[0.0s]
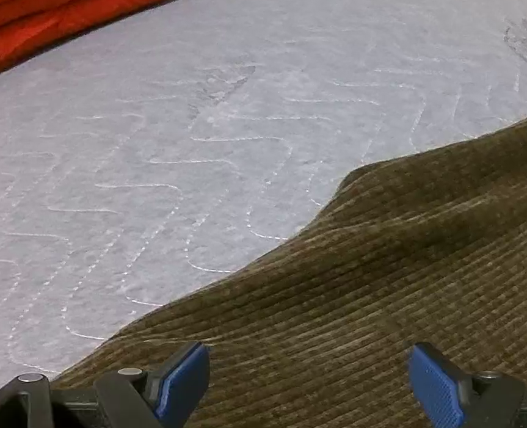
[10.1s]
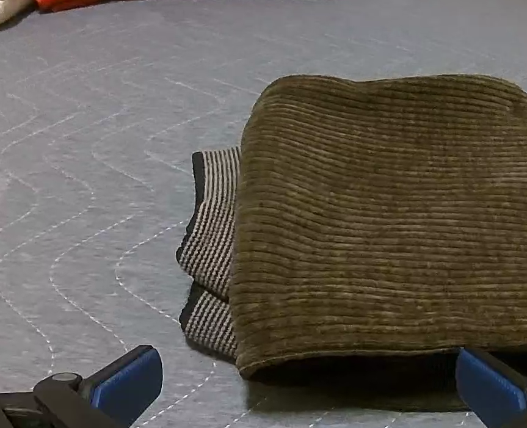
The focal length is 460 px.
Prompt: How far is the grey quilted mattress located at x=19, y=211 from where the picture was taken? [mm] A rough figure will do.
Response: 357

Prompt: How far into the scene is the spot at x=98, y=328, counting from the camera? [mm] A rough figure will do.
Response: 280

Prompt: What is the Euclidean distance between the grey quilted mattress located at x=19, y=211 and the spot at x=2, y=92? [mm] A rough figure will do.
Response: 263

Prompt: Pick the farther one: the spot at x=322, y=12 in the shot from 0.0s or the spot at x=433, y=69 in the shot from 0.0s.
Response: spot at x=322, y=12 in the shot from 0.0s

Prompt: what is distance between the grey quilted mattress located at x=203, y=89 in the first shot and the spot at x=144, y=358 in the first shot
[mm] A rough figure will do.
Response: 360

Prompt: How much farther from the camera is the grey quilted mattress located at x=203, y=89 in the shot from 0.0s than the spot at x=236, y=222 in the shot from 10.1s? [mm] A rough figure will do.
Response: 236

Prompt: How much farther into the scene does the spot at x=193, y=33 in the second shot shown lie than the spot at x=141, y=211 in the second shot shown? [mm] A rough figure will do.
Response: 280

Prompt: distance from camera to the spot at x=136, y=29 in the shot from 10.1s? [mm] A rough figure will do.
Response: 656

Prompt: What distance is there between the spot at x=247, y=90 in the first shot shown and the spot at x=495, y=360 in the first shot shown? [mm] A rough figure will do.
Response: 374

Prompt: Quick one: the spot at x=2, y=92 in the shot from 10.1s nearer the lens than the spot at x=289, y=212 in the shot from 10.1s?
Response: no

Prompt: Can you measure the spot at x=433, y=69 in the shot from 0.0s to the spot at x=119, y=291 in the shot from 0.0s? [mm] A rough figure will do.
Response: 392

